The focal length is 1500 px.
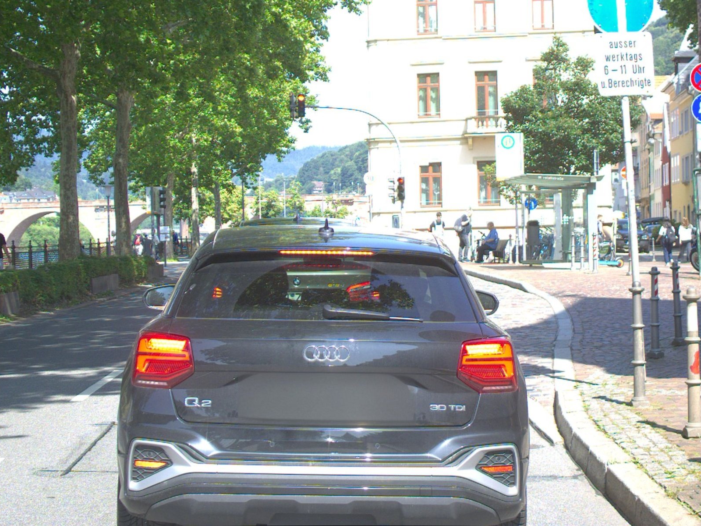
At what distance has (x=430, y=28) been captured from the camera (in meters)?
70.1

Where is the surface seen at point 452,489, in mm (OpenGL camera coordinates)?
(406, -895, -5967)

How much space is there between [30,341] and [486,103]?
1981 inches

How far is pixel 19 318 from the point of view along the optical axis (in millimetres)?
26865

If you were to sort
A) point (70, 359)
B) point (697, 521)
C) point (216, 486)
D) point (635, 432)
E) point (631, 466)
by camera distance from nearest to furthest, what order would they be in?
point (216, 486), point (697, 521), point (631, 466), point (635, 432), point (70, 359)

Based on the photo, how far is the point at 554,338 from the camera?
59.4 ft

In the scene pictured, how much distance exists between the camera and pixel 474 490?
19.6 ft

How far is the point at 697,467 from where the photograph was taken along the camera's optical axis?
27.2 feet

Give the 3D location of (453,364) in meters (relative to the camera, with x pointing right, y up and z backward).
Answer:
(0.41, -0.40, -5.99)

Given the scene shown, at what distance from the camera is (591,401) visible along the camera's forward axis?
37.1 feet

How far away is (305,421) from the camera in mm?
5911

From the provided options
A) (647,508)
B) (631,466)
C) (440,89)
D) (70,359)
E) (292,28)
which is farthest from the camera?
(440,89)

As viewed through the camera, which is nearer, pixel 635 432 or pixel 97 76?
pixel 635 432

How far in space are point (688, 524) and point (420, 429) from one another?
1.79 metres

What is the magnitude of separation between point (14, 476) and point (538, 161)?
119 ft

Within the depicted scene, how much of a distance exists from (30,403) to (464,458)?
24.7 feet

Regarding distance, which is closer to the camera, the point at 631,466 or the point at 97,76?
the point at 631,466

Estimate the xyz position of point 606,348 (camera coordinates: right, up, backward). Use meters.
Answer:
(2.80, -0.93, -16.48)

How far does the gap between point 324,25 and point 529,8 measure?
87.4ft

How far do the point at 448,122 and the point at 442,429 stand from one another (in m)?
64.5

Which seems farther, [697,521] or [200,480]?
[697,521]

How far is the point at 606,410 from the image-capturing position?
10.8 m

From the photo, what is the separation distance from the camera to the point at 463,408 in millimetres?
6006
